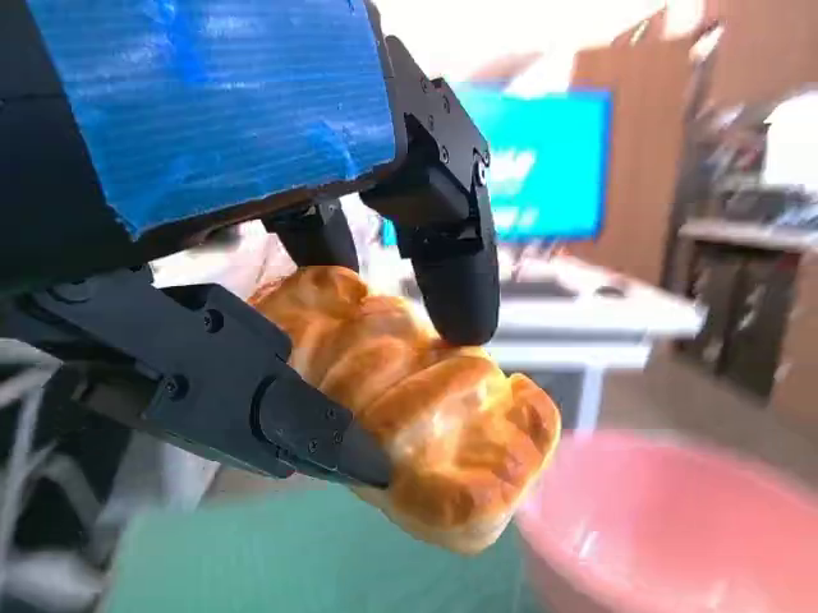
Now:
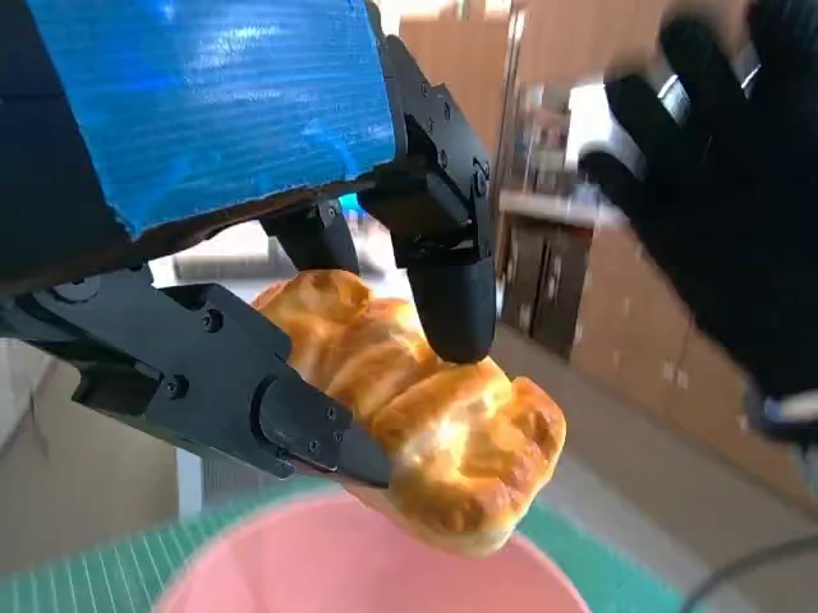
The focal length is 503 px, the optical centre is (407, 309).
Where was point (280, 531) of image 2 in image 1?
[571, 459]
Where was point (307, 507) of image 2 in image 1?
[588, 445]
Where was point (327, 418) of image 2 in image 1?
on the gripper
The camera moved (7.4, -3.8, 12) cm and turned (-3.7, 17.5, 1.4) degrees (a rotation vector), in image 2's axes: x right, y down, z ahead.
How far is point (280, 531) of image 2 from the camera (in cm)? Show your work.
In image 1: (571, 459)
Lens distortion: small
Without the rotation = (571, 459) rotated by (3.7, -17.5, -1.4) degrees = (414, 416)
Shift in x = 414 - 280 = 134 px
Pixels from centre = 414 - 407 = 7 px
Depth = (focal length · move right - pixels from centre · move ahead) / shift = (503 · 7.4 - 7 · 12) / 134 = (3722.2 - 84) / 134 = 3638.2 / 134 = 27.2 cm
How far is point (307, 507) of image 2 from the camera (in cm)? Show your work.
In image 1: (588, 445)
Lens distortion: small
Without the rotation = (588, 445) rotated by (3.7, -17.5, -1.4) degrees = (428, 401)
Shift in x = 428 - 307 = 121 px
Pixels from centre = 428 - 407 = 21 px
Depth = (focal length · move right - pixels from centre · move ahead) / shift = (503 · 7.4 - 21 · 12) / 121 = (3722.2 - 252) / 121 = 3470.2 / 121 = 28.7 cm
